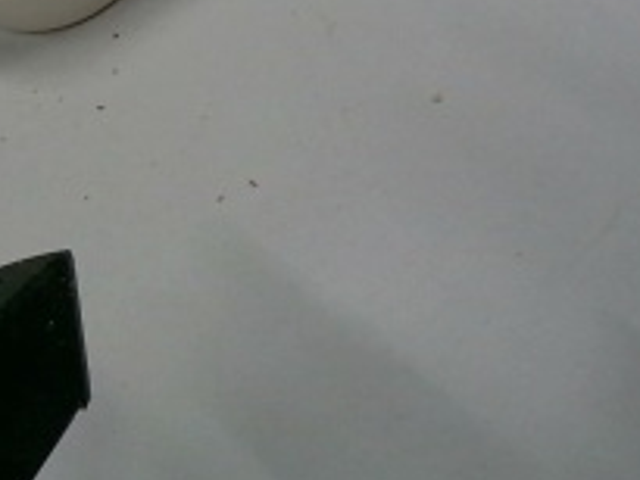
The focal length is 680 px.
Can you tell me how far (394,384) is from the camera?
116 millimetres

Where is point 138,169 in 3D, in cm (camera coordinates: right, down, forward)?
(-3.9, -1.5, 14.8)

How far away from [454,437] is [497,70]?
0.08 m

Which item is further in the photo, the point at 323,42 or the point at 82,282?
the point at 323,42

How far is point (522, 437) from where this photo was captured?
108 millimetres

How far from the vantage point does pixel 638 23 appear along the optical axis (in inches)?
5.71

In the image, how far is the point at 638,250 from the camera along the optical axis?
0.12 m

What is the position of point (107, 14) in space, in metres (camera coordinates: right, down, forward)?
(-0.054, -0.058, 0.174)

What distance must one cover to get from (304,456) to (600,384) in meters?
0.05

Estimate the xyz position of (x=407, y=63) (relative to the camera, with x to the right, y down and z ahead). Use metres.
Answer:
(0.020, -0.040, 0.150)

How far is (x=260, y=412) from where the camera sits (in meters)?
0.12

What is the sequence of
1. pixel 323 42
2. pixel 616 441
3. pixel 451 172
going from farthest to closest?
pixel 323 42, pixel 451 172, pixel 616 441

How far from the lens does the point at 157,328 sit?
0.13m

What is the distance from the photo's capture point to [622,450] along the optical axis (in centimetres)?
10.5

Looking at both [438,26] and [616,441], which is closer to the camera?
[616,441]

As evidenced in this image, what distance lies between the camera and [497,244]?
125 mm

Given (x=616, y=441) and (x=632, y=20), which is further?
(x=632, y=20)

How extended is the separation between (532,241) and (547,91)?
0.04m

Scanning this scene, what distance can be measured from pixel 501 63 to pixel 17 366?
11.4cm

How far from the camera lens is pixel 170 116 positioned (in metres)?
0.15

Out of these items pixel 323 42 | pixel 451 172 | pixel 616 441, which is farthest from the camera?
pixel 323 42

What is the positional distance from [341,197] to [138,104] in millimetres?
56

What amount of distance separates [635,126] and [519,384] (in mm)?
59
